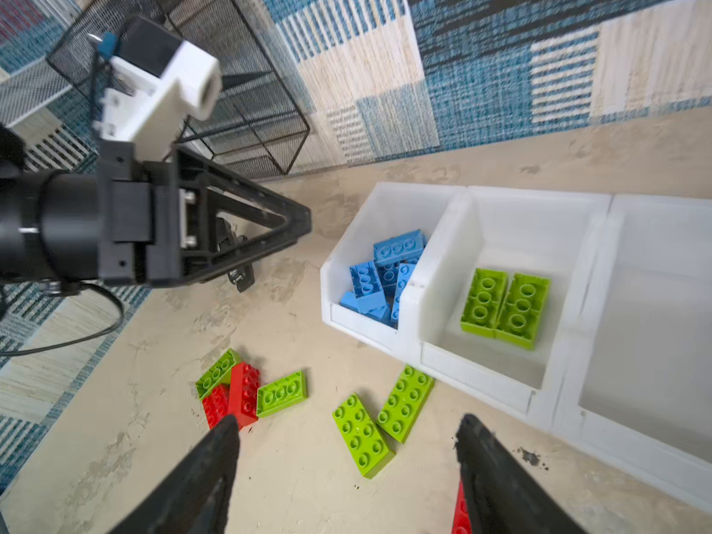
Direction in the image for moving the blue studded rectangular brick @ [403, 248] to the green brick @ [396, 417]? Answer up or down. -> down
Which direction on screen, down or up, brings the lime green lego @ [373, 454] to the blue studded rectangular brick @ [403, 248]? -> up
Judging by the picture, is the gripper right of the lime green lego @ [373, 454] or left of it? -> left
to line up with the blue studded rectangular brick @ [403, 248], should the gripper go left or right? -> right
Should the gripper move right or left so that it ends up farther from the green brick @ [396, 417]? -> left
